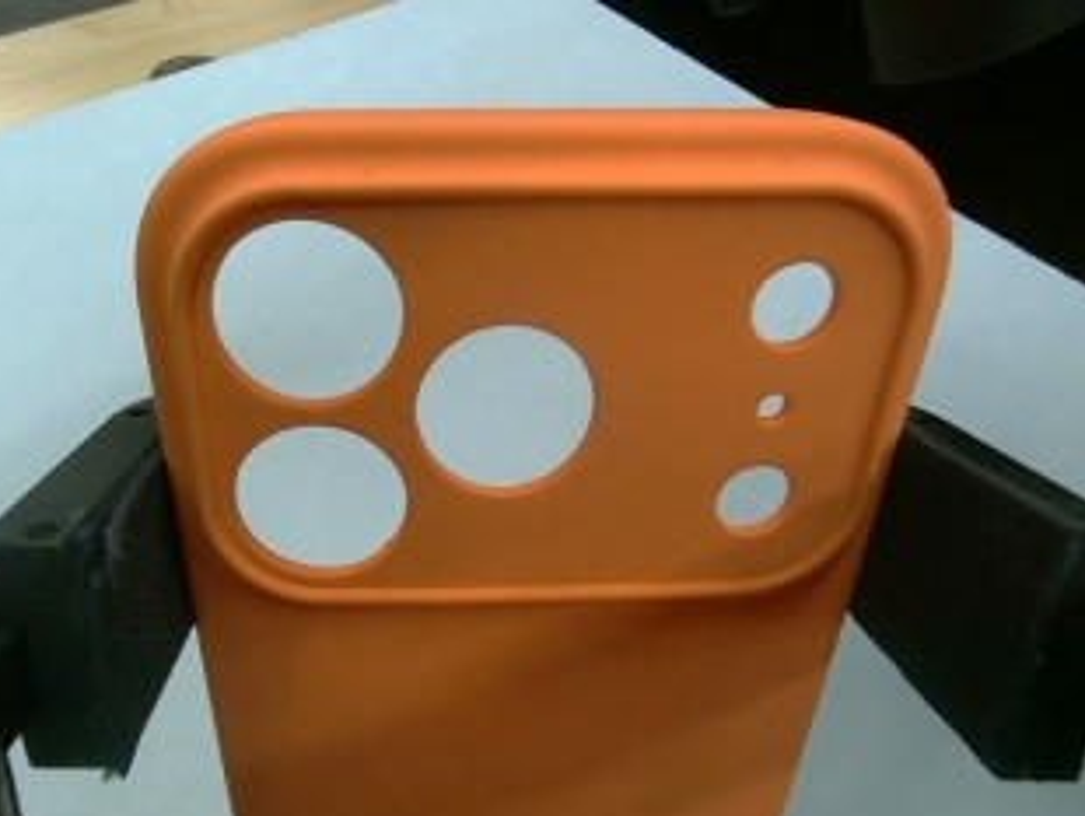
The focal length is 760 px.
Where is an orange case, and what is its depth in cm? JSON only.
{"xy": [544, 677], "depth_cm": 8.0}
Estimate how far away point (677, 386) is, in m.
0.069
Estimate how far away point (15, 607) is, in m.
0.065
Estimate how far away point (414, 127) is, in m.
0.061
